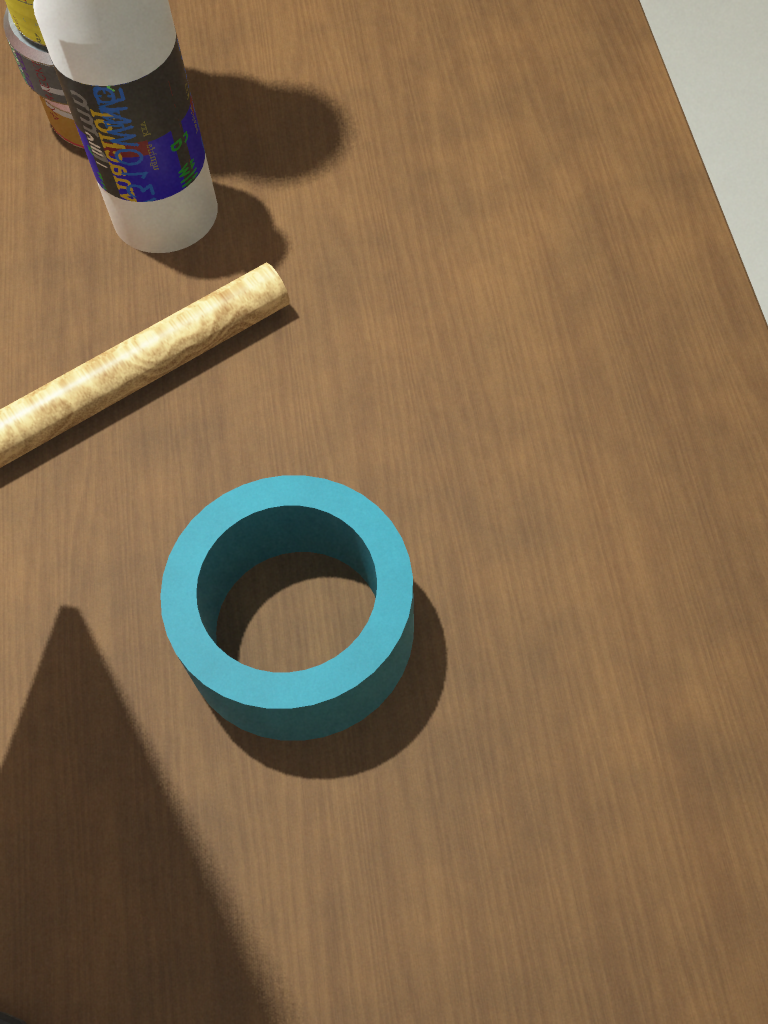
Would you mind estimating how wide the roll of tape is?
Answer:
0.103 m
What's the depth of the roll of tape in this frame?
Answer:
0.487 m
